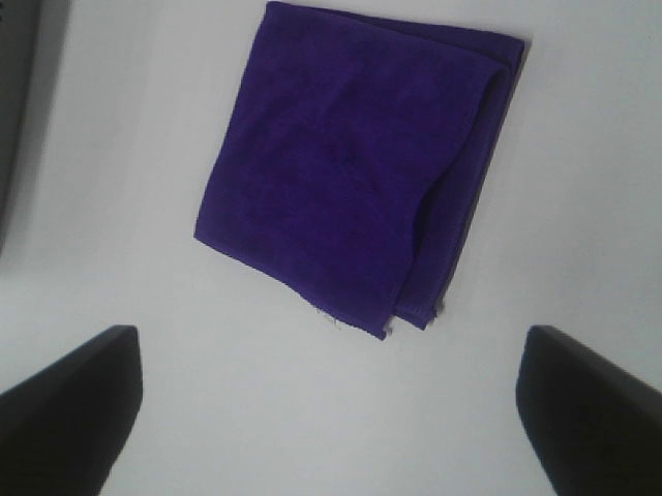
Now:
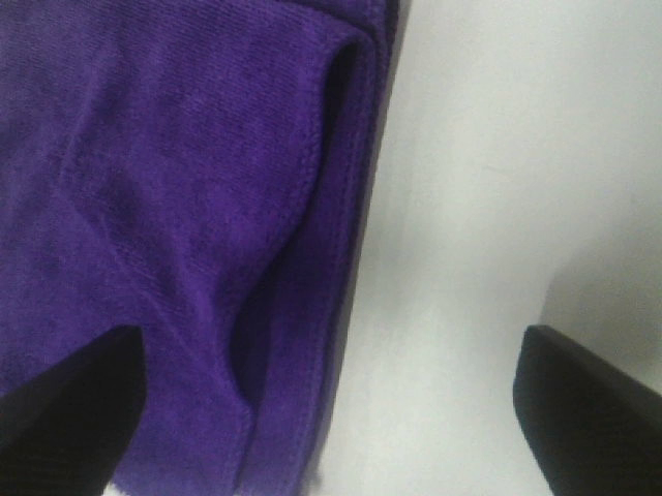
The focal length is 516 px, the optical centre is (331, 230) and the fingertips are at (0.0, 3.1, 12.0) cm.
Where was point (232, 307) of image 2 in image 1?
[414, 200]
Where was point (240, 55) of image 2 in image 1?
[435, 72]
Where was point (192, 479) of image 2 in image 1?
[371, 297]
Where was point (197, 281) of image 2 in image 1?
[394, 186]
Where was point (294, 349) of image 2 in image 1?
[442, 227]
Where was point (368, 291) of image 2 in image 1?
[488, 196]
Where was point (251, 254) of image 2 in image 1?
[429, 171]
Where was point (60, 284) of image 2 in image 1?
[296, 189]
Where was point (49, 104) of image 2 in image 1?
[307, 90]
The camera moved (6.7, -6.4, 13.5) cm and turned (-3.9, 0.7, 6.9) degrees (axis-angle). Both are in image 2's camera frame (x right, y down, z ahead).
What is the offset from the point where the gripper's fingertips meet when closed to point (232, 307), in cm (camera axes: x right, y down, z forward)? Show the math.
Match in image 1: (414, 200)
Lens distortion: small
Corrected for the turn = (414, 200) rotated by (3.9, -0.7, -6.9) degrees = (402, 155)
Shift in x = 402 - 232 = 170 px
Pixels from centre = 402 - 331 = 71 px
Depth = (focal length * move right - pixels from centre * move ahead) / shift = (516 * 6.7 - 71 * 13.5) / 170 = (3457.2 - 958.5) / 170 = 2498.7 / 170 = 14.7 cm
Right of the camera = (x - centre x) * depth / focal length = (232 - 331) * 14.7 / 516 = -2.8 cm
Down from the camera = (y - centre y) * depth / focal length = (307 - 230) * 14.7 / 516 = 2.2 cm
Offset = (right, down, depth) - fingertips = (-2.8, 2.2, 14.7) - (0.0, 3.1, 12.0) = (-2.8, -0.9, 2.7) cm
Between the fingers? no
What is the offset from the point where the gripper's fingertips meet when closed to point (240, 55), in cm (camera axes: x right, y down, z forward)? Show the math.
Match in image 1: (435, 72)
Lens distortion: small
Corrected for the turn = (435, 72) rotated by (3.9, -0.7, -6.9) degrees = (409, 22)
Shift in x = 409 - 240 = 169 px
Pixels from centre = 409 - 331 = 78 px
Depth = (focal length * move right - pixels from centre * move ahead) / shift = (516 * 6.7 - 78 * 13.5) / 169 = (3457.2 - 1053) / 169 = 2404.2 / 169 = 14.2 cm
Right of the camera = (x - centre x) * depth / focal length = (240 - 331) * 14.2 / 516 = -2.5 cm
Down from the camera = (y - centre y) * depth / focal length = (55 - 230) * 14.2 / 516 = -4.8 cm
Offset = (right, down, depth) - fingertips = (-2.5, -4.8, 14.2) - (0.0, 3.1, 12.0) = (-2.5, -7.9, 2.2) cm
Between the fingers? no
